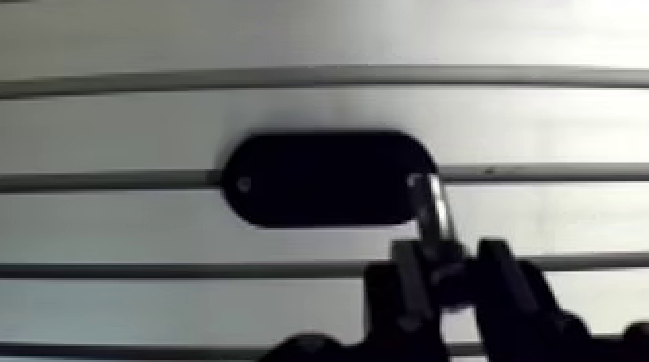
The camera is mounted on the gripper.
[INFO] depth reading for the slotted counter at [80, 41] (cm): 35.0
[INFO] lens-to-black holder at [314, 180] distance (cm): 35.8
[INFO] spatial distance the black holder at [314, 180] to the slotted counter at [80, 41] (cm): 13.4
[INFO] distance from camera to point [552, 275] (cm): 38.8
[INFO] point [525, 195] z-depth (cm): 37.5
[INFO] distance camera to point [305, 49] (cm): 35.2
[INFO] point [587, 162] distance to camera (cm): 37.0
